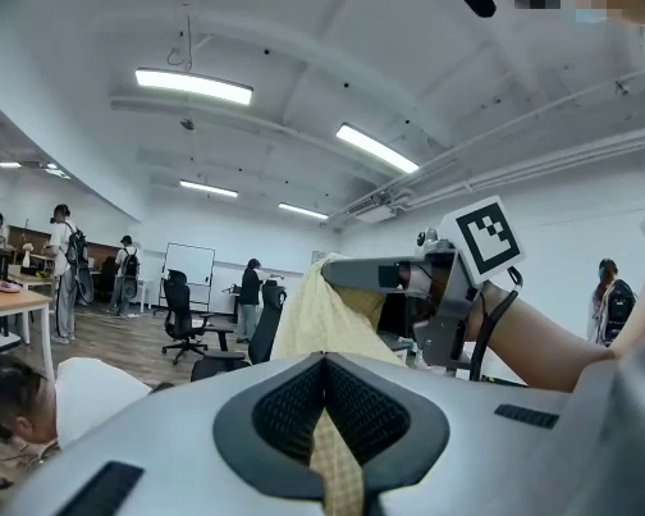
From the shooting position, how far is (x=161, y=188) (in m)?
4.55

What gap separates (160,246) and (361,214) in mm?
5600

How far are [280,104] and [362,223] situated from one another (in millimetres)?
4062

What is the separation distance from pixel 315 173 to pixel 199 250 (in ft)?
12.01

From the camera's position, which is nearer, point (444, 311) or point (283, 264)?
point (444, 311)

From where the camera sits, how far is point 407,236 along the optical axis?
433.6cm

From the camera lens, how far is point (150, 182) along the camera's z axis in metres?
4.22

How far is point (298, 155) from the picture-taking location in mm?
3756

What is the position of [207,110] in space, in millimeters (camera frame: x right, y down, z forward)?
(-1833, -2380, 2402)

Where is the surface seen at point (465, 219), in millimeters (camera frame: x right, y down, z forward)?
(126, -34, 147)

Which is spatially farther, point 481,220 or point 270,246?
point 270,246

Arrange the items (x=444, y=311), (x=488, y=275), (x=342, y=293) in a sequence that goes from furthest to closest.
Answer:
(x=342, y=293) > (x=444, y=311) > (x=488, y=275)

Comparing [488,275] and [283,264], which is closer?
[488,275]

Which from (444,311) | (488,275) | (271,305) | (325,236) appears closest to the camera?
(488,275)

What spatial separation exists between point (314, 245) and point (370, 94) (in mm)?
4528

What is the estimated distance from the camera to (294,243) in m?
6.00

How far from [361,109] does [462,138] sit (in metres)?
1.87

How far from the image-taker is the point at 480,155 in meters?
2.65

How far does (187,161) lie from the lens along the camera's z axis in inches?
150.84

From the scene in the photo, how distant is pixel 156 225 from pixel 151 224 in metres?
0.17

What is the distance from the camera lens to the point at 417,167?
253.4 centimetres

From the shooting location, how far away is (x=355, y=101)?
2525 mm

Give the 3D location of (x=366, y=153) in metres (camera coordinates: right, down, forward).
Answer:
(0.873, -2.084, 3.520)
